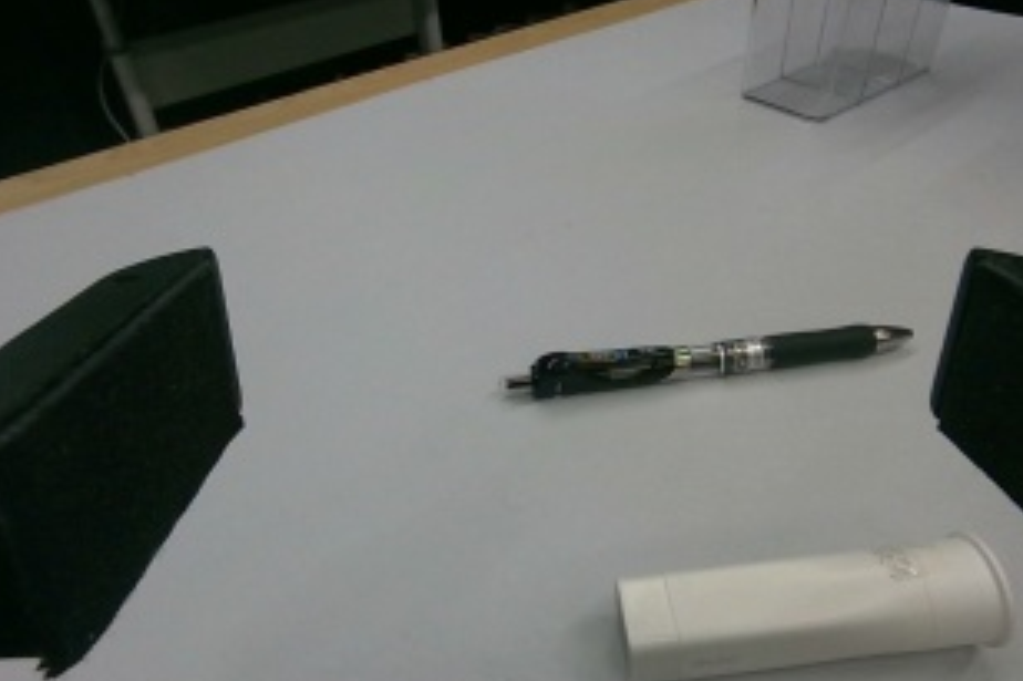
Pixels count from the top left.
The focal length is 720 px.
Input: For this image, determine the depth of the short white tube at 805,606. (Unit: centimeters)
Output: 16.7 centimeters
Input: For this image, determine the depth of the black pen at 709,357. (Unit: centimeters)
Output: 25.4 centimeters
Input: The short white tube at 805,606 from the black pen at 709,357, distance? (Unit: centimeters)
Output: 10.2 centimeters
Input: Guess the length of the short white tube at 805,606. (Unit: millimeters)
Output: 89 millimeters
